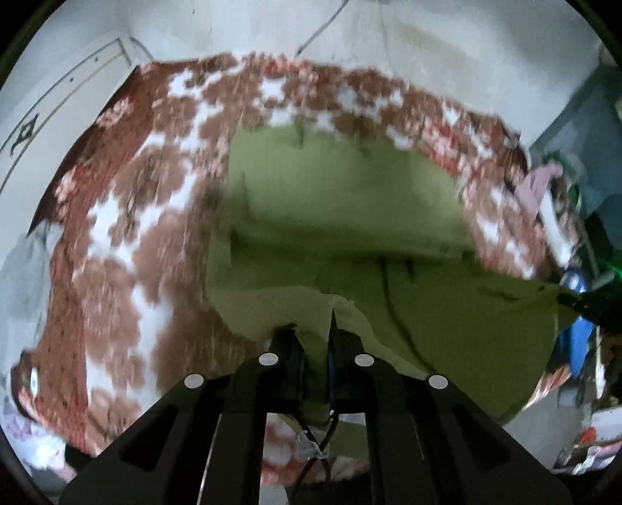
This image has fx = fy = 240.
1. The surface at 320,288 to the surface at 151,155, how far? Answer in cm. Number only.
53.0
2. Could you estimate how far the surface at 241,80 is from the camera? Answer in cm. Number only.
61.9
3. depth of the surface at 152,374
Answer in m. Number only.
0.291
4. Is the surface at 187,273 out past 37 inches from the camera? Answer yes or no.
No.
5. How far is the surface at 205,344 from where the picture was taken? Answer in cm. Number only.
33.1
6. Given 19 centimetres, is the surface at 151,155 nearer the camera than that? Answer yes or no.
No.
